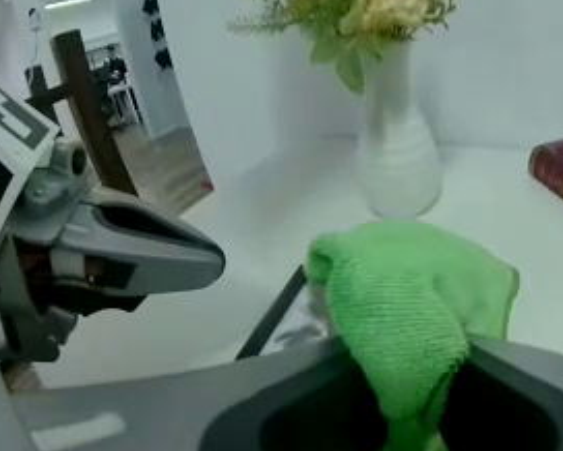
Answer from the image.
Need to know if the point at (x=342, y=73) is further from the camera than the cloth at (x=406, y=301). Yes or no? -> yes
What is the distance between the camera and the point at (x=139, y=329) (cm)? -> 34.9
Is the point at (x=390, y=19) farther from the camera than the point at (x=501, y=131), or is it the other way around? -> point at (x=501, y=131)
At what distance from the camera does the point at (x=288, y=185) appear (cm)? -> 51.5
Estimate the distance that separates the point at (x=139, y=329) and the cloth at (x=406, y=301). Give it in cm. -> 33.9
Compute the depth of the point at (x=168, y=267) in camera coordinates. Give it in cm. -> 20.7
